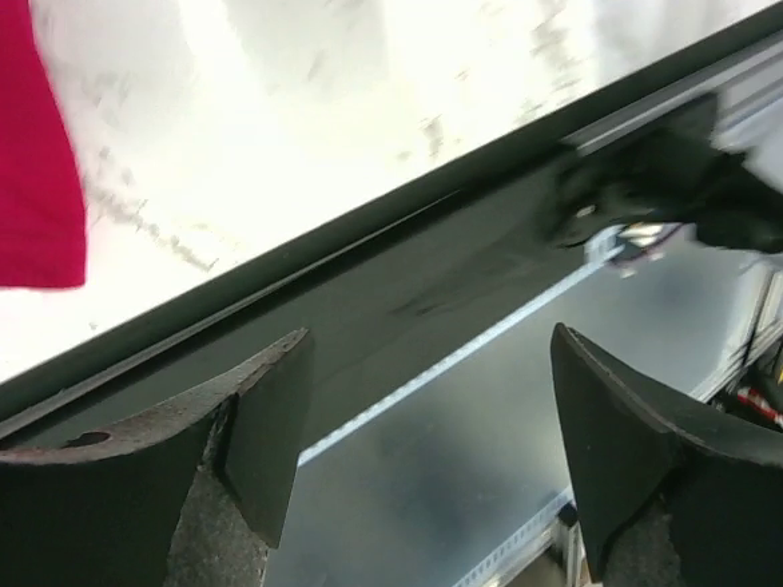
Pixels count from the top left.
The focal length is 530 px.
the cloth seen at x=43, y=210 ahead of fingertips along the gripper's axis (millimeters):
68
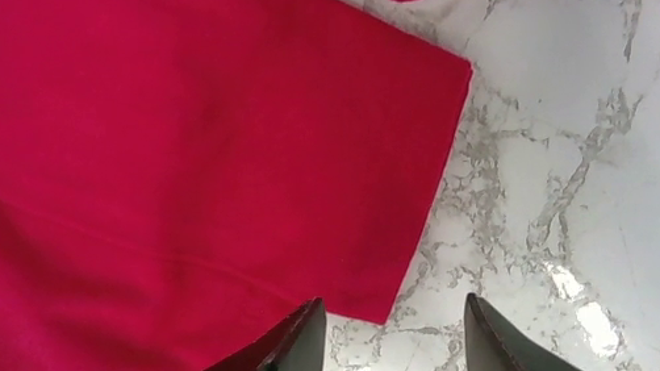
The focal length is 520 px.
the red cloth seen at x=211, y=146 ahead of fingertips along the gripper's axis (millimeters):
51
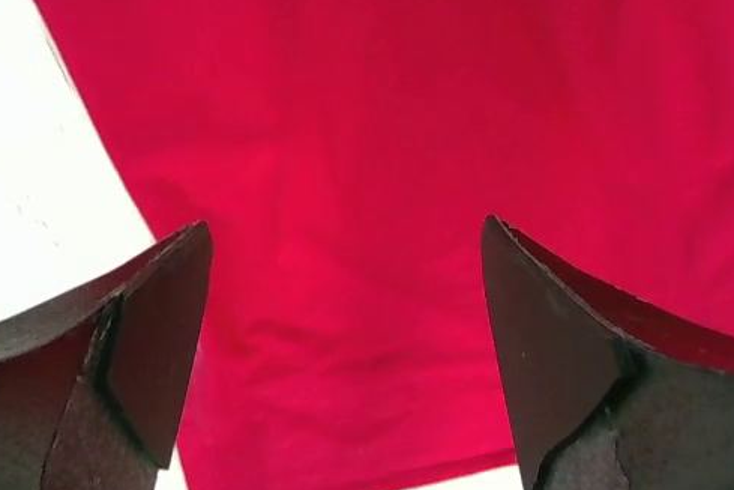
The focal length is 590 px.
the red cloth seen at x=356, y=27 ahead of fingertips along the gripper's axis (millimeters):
146
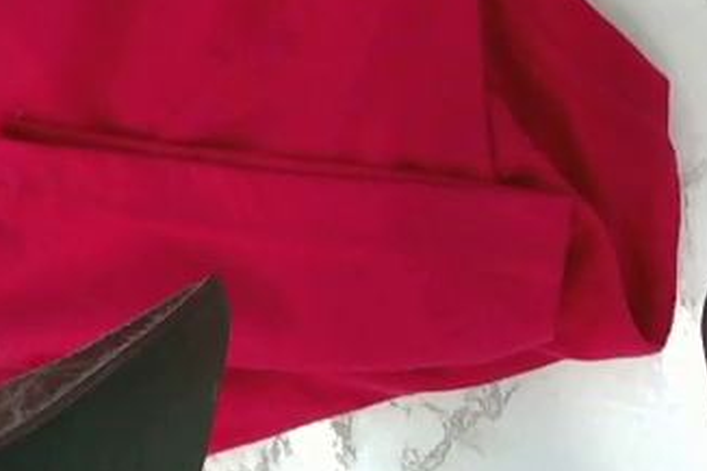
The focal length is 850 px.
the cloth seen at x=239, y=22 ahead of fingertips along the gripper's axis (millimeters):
107
